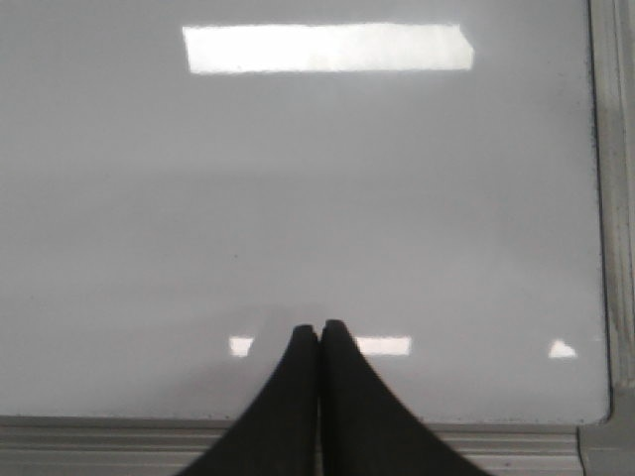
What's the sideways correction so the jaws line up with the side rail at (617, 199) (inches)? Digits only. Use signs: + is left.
-4
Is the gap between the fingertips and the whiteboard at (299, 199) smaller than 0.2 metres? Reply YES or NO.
YES
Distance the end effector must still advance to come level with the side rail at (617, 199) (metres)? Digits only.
0.06
